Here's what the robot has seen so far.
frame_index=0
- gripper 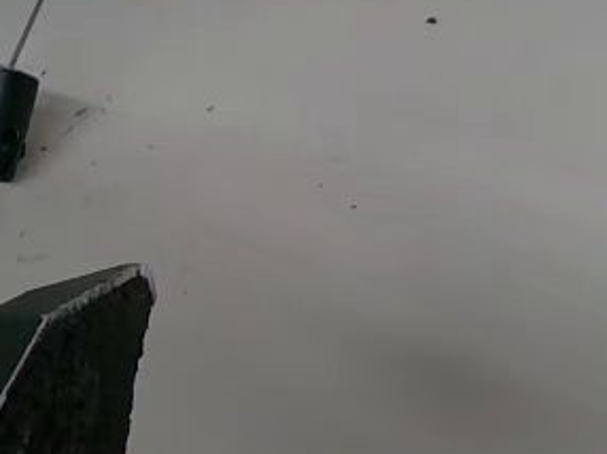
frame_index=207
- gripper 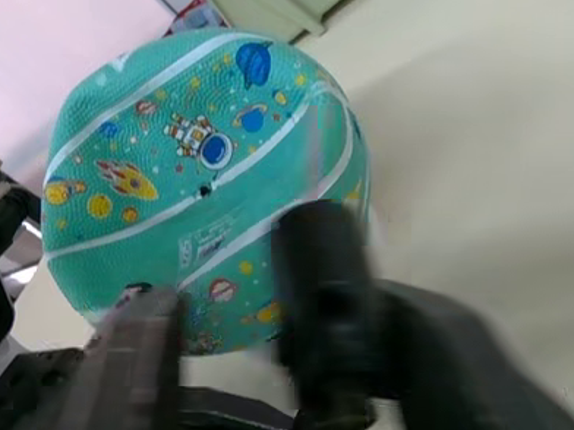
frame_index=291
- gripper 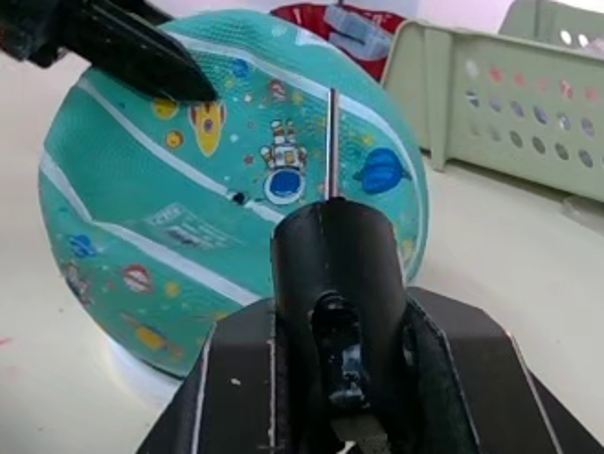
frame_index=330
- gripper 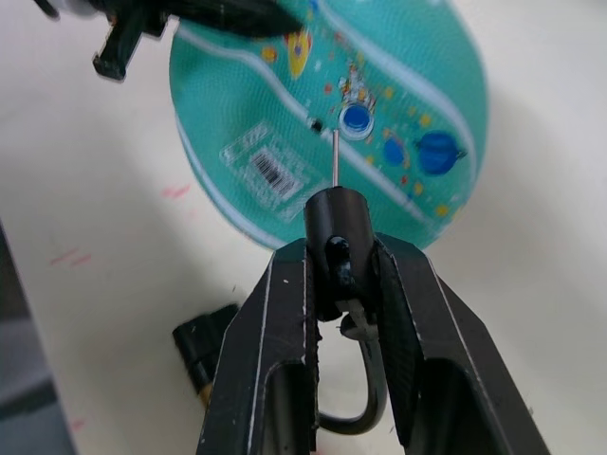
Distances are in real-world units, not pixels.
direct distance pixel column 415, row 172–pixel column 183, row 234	18.1cm
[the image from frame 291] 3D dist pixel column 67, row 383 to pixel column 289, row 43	18.3cm
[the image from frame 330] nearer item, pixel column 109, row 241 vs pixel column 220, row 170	pixel column 220, row 170
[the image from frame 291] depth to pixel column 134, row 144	31.5cm
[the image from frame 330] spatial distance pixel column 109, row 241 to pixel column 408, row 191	22.8cm
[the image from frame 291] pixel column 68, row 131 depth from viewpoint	31.9cm
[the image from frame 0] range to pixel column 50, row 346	7.6cm
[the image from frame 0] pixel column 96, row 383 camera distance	8.6cm
